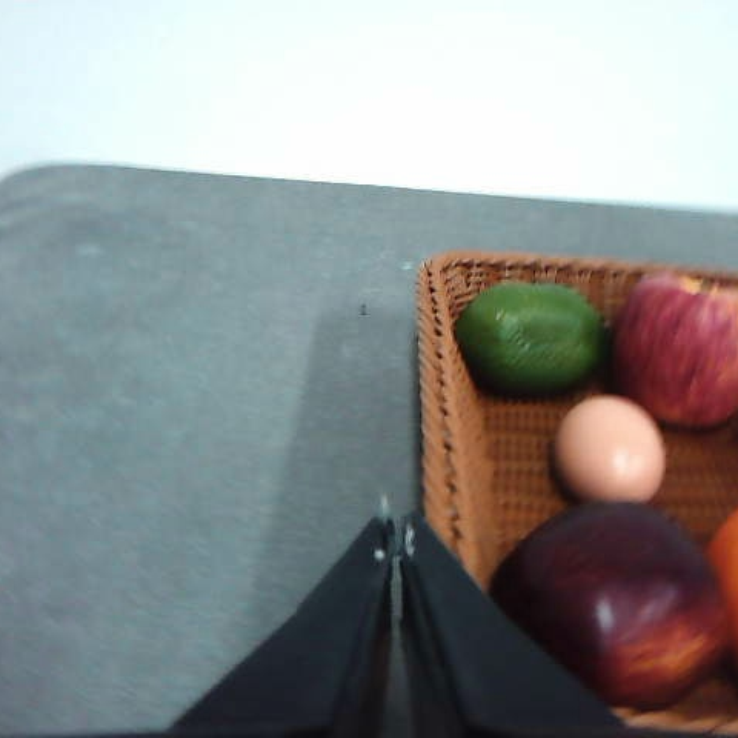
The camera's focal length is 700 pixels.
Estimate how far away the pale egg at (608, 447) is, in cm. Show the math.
Real size ≈ 4.4 cm
Opposite edges: (555, 446), (664, 450)
Apparent size = sqrt((664 - 555)^2 + (450 - 446)^2) = 109 px
Distance from the camera = focal length * real size / apparent size = 700 * 4.4 / 109 = 28.3 cm
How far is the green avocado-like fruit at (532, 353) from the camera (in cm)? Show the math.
Real size ≈ 6.1 cm
Opposite edges: (532, 282), (532, 398)
Apparent size = 398 - 282 = 116 px
Distance from the camera = focal length * real size / apparent size = 700 * 6.1 / 116 = 36.8 cm
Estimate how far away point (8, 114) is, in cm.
68.0
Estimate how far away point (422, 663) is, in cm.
9.3
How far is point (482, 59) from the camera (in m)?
0.667
